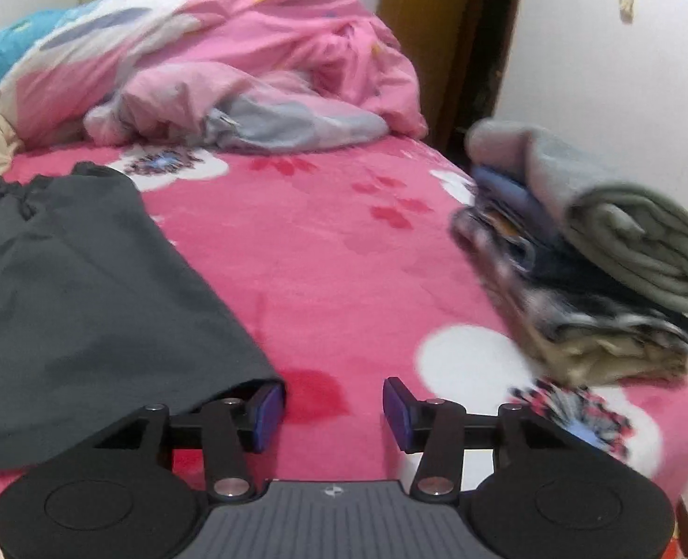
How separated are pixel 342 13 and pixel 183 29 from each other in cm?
52.3

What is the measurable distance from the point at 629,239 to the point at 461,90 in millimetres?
2680

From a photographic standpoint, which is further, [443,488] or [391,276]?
[391,276]

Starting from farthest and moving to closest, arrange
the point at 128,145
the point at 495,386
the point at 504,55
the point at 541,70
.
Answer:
the point at 504,55 > the point at 541,70 > the point at 128,145 > the point at 495,386

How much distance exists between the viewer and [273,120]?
0.57 metres

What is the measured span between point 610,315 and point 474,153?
217 millimetres

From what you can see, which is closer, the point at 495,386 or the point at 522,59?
the point at 495,386

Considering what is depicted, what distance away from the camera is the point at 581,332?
0.19m

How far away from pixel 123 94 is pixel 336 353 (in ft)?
1.85

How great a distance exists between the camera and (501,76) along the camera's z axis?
1.63 meters

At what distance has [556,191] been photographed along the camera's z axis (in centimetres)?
18.8

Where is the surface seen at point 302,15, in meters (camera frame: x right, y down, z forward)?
(-0.105, -0.721, 0.745)

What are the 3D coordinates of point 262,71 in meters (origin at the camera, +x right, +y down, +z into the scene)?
(-0.189, -0.497, 0.711)

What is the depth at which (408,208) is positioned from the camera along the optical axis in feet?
1.51

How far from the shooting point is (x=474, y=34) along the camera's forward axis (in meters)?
2.03

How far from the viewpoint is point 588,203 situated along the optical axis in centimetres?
16.9

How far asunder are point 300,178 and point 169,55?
469 mm

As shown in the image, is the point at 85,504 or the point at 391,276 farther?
the point at 391,276

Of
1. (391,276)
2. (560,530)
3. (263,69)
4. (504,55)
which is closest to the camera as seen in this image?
(560,530)

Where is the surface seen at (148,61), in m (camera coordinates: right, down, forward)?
(-0.405, -0.471, 0.548)

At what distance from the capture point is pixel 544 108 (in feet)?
4.26

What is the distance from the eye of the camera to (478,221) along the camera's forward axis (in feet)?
1.06

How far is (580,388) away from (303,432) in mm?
199
